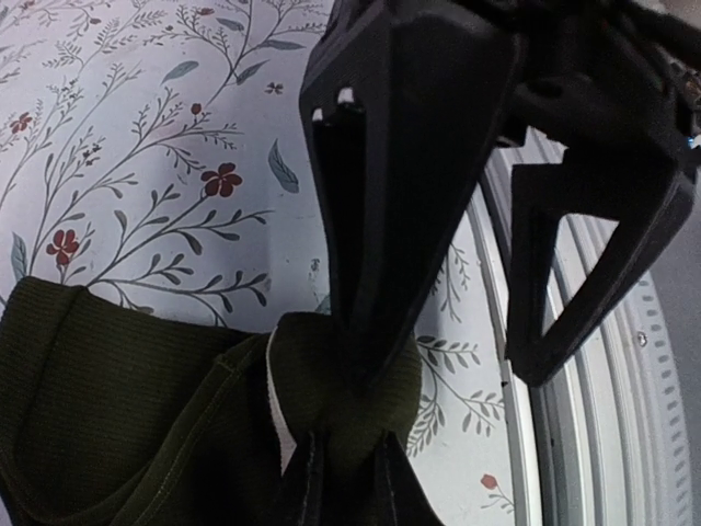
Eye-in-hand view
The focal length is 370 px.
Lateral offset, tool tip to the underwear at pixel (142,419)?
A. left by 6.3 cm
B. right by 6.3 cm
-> A
